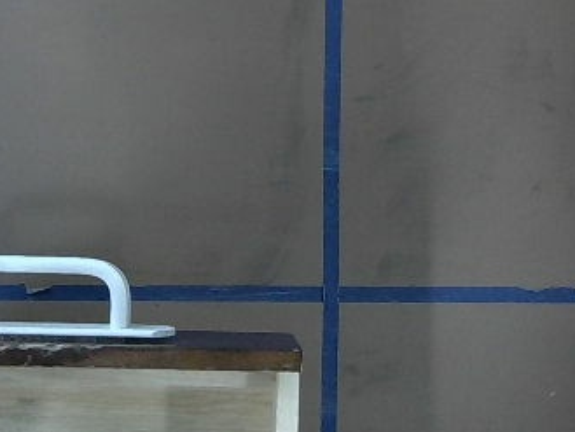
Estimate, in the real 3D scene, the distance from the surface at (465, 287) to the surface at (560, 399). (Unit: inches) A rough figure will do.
4 inches
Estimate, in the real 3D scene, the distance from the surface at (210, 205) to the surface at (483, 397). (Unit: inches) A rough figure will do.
8 inches
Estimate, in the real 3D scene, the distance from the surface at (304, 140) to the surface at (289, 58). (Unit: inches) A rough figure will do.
2 inches
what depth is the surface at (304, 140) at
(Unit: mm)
498 millimetres
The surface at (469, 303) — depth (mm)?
507 millimetres
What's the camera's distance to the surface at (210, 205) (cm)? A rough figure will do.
50 centimetres
